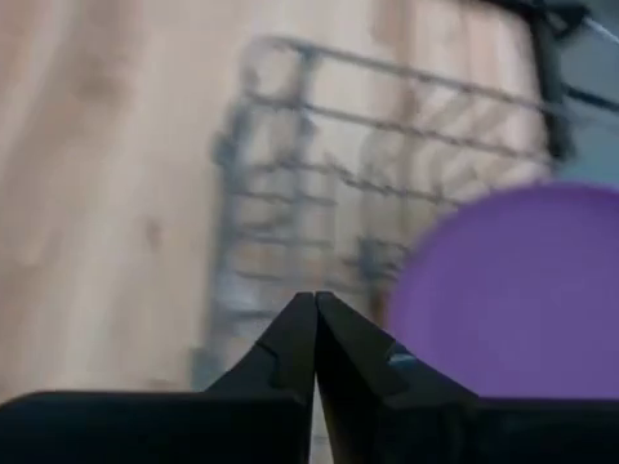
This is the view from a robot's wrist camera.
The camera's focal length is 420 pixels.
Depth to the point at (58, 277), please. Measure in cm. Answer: 29.0 cm
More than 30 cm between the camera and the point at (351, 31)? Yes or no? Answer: yes
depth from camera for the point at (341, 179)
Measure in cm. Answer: 39.9 cm
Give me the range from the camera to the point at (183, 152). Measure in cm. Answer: 35.5 cm
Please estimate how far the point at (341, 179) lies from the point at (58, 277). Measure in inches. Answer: 10.0 in
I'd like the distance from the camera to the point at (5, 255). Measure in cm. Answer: 28.3 cm
